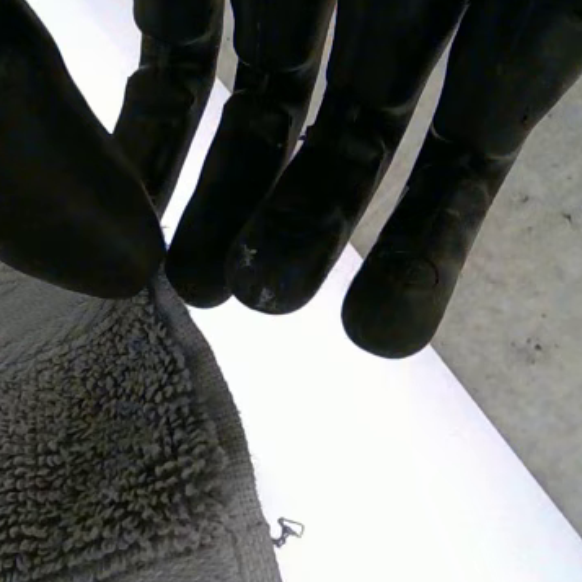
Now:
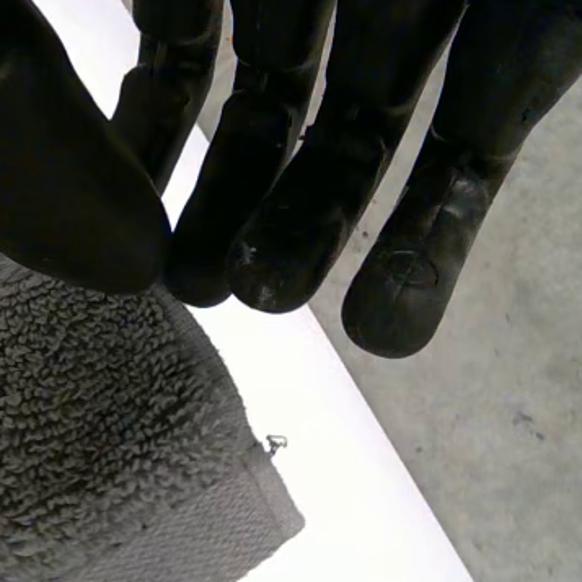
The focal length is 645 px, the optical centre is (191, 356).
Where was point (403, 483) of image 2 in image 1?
out of view
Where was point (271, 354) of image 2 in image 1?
[463, 478]
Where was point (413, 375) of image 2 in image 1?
out of view
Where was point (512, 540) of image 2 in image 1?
out of view
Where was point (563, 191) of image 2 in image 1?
out of view
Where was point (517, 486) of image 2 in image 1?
out of view
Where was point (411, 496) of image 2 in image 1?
out of view
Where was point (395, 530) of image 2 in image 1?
out of view
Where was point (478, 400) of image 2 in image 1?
out of view
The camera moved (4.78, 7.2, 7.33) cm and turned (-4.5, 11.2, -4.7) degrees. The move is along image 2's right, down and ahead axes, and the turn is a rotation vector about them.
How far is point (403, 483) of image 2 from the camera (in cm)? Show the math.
Same point in image 1: out of view, so can't triangulate
Depth by eye ≈ 55.1 cm
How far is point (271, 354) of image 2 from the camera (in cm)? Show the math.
Same point in image 1: (463, 478)
Lens distortion: small
Without the rotation = (463, 478) rotated by (4.5, -11.2, 4.7) degrees = (314, 436)
Shift in y = 436 - 354 = 82 px
Pixels from centre = 436 - 356 = 80 px
Depth = (focal length * move down - pixels from centre * move ahead) / shift = (645 * 7.2 - 80 * 7.33) / 82 = (4644 - 586.4) / 82 = 4057.6 / 82 = 49.5 cm
